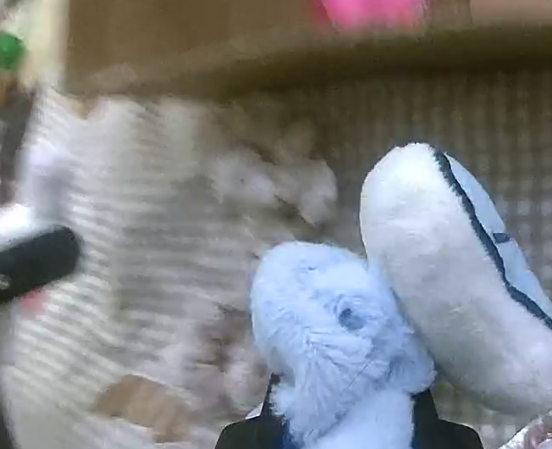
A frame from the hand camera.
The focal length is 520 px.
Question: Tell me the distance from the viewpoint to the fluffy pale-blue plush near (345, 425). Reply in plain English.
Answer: The range from the camera to the fluffy pale-blue plush near (345, 425) is 8.9 cm.

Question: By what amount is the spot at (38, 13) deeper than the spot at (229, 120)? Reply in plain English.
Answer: In this image, the spot at (38, 13) is behind the spot at (229, 120) by roughly 172.2 cm.

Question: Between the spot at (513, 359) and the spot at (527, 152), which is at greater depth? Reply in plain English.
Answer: Of the spot at (513, 359) and the spot at (527, 152), the one sitting further away is the spot at (527, 152).

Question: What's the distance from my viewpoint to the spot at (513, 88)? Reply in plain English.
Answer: The range from the camera to the spot at (513, 88) is 14.7 cm.

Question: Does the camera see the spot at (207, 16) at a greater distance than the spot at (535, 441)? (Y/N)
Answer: Y.

